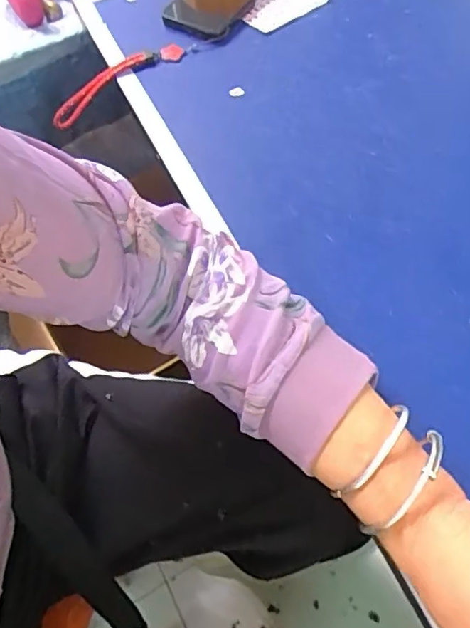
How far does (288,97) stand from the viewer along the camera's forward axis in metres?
0.538

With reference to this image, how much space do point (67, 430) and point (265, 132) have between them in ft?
1.047

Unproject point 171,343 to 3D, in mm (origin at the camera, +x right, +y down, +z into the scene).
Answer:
(-42, 19, 375)

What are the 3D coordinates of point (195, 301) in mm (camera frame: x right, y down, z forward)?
(-26, -8, 365)

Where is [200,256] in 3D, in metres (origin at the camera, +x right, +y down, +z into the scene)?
(-0.023, -0.038, 0.373)

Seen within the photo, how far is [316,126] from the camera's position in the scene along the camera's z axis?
0.521 metres

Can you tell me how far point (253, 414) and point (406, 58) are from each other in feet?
1.385

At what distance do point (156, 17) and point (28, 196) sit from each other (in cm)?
40.1

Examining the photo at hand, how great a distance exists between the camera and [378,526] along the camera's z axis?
0.314 meters

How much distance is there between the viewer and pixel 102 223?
0.326 m

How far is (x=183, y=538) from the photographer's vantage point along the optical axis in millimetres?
479

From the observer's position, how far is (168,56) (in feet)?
1.860

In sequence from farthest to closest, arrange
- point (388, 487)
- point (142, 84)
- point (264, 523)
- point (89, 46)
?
point (89, 46) > point (142, 84) > point (264, 523) > point (388, 487)

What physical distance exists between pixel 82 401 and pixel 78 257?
206 mm

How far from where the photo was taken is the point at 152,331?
377 mm

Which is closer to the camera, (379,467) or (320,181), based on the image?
(379,467)

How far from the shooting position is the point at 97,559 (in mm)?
496

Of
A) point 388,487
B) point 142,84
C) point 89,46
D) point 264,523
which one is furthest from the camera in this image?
point 89,46

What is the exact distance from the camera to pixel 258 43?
0.576m

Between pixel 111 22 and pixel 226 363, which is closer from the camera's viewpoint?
pixel 226 363

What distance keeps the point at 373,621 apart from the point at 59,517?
547mm

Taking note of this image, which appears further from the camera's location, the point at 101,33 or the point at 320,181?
the point at 101,33

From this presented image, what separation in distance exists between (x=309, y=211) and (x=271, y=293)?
13.6 centimetres
